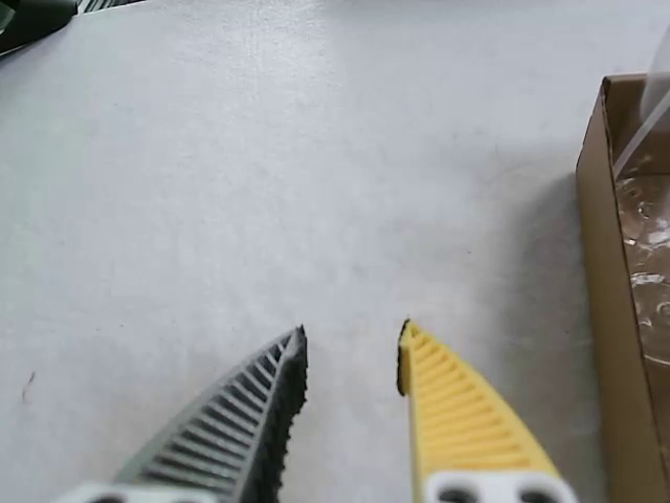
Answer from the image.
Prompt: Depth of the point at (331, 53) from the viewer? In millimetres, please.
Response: The camera is 320 millimetres from the point at (331, 53).

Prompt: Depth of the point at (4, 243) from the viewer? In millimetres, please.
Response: The camera is 272 millimetres from the point at (4, 243).

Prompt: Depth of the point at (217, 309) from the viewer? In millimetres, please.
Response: The camera is 223 millimetres from the point at (217, 309).

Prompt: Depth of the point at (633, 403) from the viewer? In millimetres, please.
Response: The camera is 137 millimetres from the point at (633, 403).

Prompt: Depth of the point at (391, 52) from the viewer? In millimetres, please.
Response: The camera is 310 millimetres from the point at (391, 52).

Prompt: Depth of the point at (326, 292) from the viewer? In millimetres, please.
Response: The camera is 218 millimetres from the point at (326, 292).

